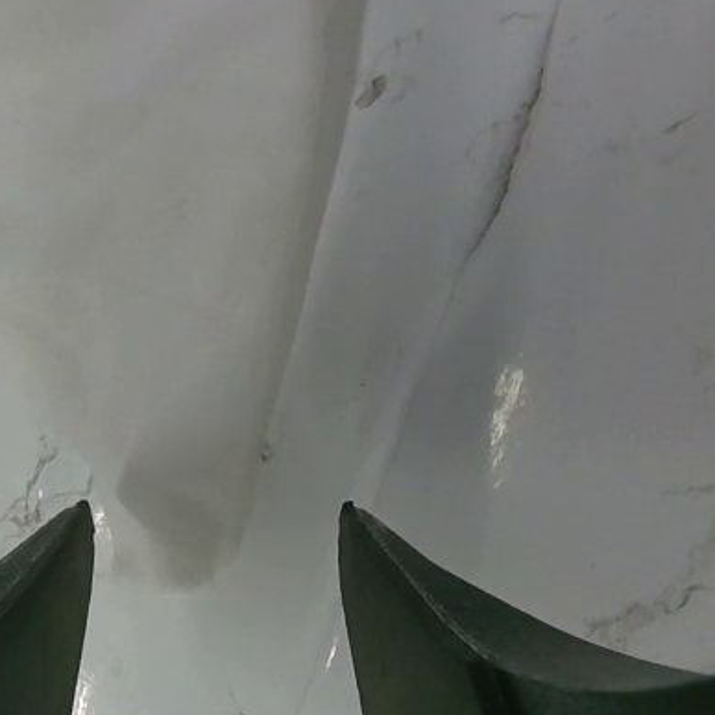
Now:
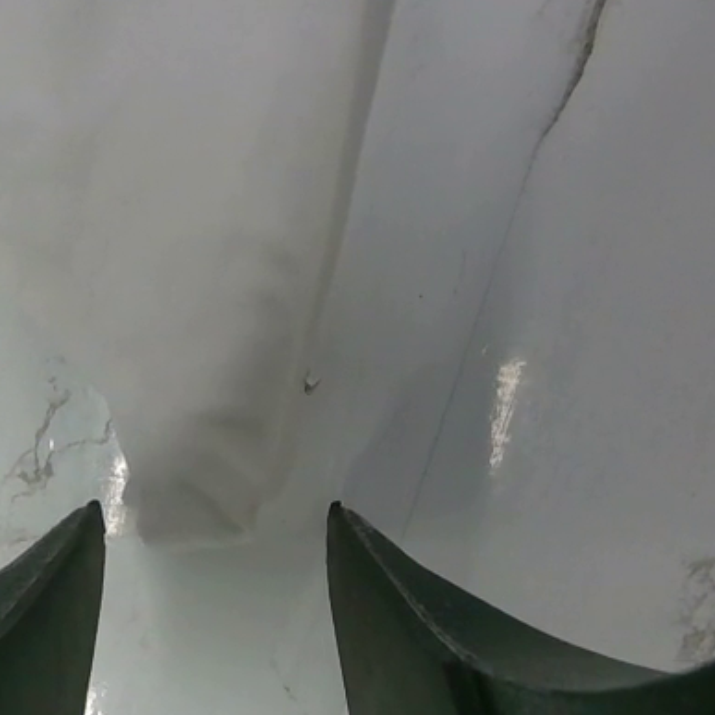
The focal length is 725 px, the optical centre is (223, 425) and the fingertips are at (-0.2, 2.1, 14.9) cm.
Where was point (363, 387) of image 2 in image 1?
[311, 459]
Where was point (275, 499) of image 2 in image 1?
[235, 553]
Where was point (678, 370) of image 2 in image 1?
[582, 458]
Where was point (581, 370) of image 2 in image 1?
[499, 452]
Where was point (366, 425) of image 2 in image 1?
[313, 492]
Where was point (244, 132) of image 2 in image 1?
[213, 240]
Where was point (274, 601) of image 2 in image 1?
[233, 640]
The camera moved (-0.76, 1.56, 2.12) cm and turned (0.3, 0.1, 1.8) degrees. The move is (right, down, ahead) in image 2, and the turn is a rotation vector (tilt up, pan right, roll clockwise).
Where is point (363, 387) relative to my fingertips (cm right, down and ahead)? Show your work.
In image 1: (311, 459)
Lens distortion: small
Without the rotation = (311, 459) rotated by (-0.3, -0.1, -1.8) degrees = (311, 460)
Shift in y = 460 - 387 = 73 px
Pixels from centre = 460 - 425 = 35 px
Depth = (focal length * move down - pixels from centre * move ahead) / shift = (725 * 1.56 - 35 * 2.12) / 73 = (1131 - 74.2) / 73 = 1056.8 / 73 = 14.5 cm
Right of the camera = (x - centre x) * depth / focal length = (363 - 223) * 14.5 / 725 = 2.8 cm
Down from the camera = (y - centre y) * depth / focal length = (387 - 425) * 14.5 / 725 = -0.8 cm
From the fingertips = (right, down, depth) - fingertips = (2.8, -0.8, 14.5) - (-0.2, 2.1, 14.9) = (3.0, -2.9, -0.4) cm
Is that point where the fingertips would close? no
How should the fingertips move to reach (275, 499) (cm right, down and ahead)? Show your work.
In image 1: (235, 553)
Lens distortion: small
Without the rotation = (235, 553) rotated by (-0.3, -0.1, -1.8) degrees = (238, 556)
Shift in y = 556 - 499 = 57 px
Pixels from centre = 556 - 425 = 131 px
Depth = (focal length * move down - pixels from centre * move ahead) / shift = (725 * 1.56 - 131 * 2.12) / 57 = (1131 - 277.72) / 57 = 853.28 / 57 = 15.0 cm
Right of the camera = (x - centre x) * depth / focal length = (275 - 223) * 15.0 / 725 = 1.1 cm
Down from the camera = (y - centre y) * depth / focal length = (499 - 425) * 15.0 / 725 = 1.5 cm
From the fingertips = (right, down, depth) - fingertips = (1.1, 1.5, 15.0) - (-0.2, 2.1, 14.9) = (1.3, -0.6, 0.1) cm
Is that point where the fingertips would close? yes
